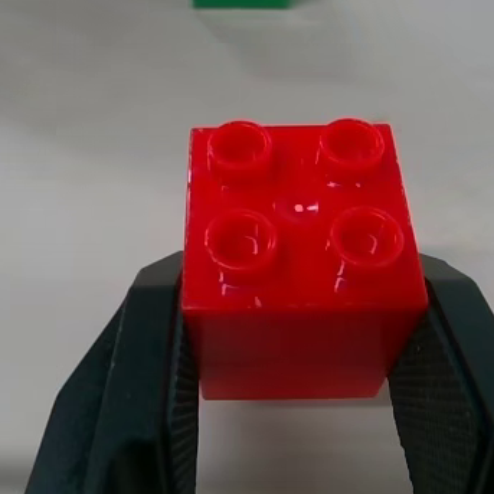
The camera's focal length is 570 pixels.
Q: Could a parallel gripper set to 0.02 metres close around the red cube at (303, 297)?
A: no
